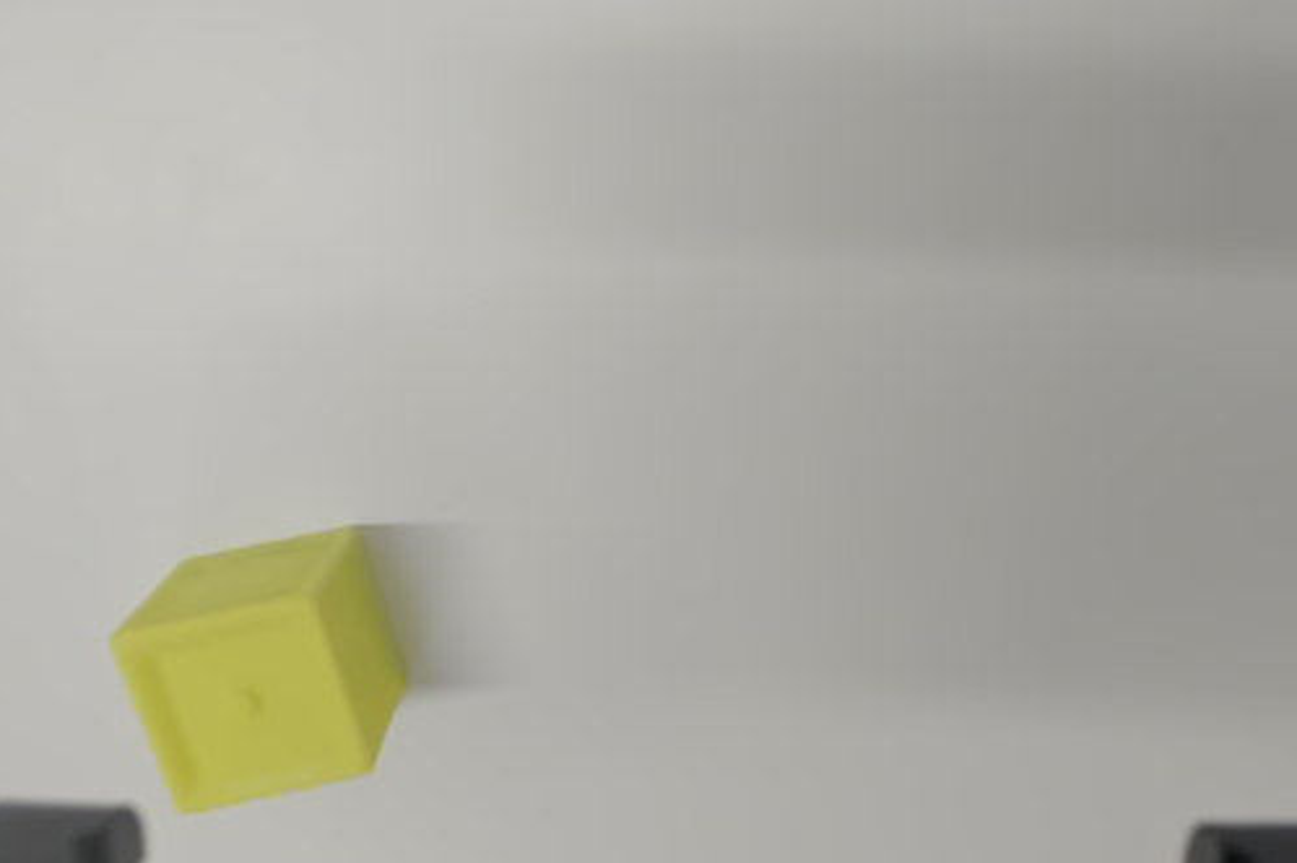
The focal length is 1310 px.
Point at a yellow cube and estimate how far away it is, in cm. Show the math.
Pixel: (258, 664)
Edges: (135, 702), (390, 638)
Apparent span = √((390 - 135)² + (702 - 638)²) = 263 px
Actual span ≈ 7.1 cm
Distance from the camera = focal length × actual span / apparent span = 1310 × 7.1 / 263 = 35.4 cm
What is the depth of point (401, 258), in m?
0.365
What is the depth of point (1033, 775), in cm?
41.6
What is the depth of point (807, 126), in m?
0.355
